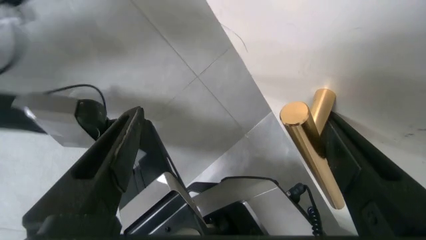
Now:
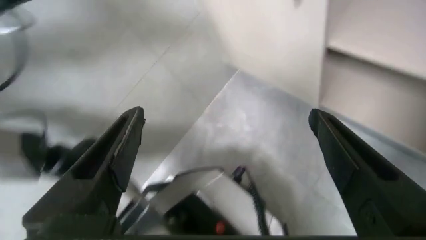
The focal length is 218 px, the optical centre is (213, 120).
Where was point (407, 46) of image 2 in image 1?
out of view
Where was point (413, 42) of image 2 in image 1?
out of view
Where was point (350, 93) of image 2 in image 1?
out of view
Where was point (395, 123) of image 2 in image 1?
out of view
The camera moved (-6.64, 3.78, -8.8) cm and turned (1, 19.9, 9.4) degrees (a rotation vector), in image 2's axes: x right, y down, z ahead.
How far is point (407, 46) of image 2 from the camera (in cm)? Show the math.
In image 1: out of view, so can't triangulate
Depth ≈ 44.1 cm
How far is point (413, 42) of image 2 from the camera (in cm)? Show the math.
In image 1: out of view, so can't triangulate
Depth ≈ 44.1 cm
